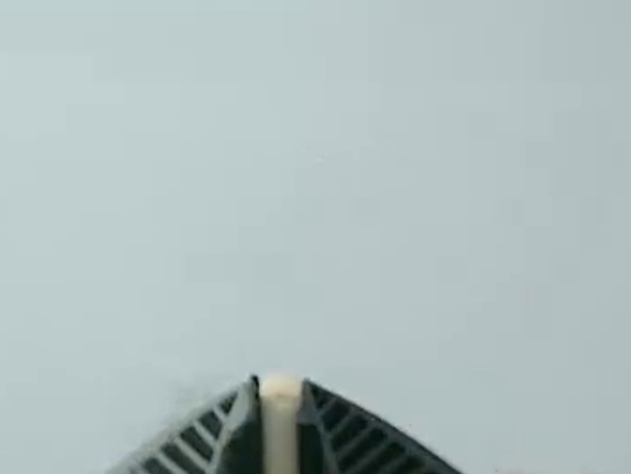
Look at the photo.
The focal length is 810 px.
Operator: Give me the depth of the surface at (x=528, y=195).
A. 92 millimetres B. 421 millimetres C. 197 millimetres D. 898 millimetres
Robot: B.
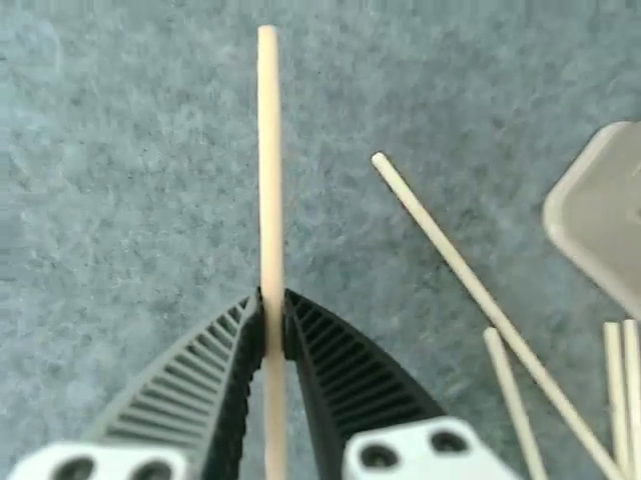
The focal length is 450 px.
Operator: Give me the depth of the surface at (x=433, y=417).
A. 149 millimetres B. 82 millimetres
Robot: B.
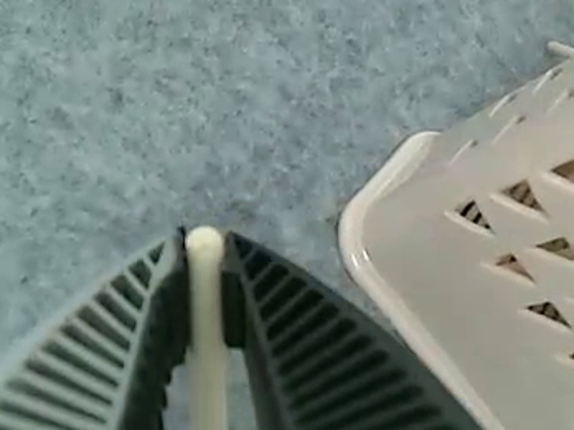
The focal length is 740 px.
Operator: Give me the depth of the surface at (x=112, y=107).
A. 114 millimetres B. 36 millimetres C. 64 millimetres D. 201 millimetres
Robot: D.
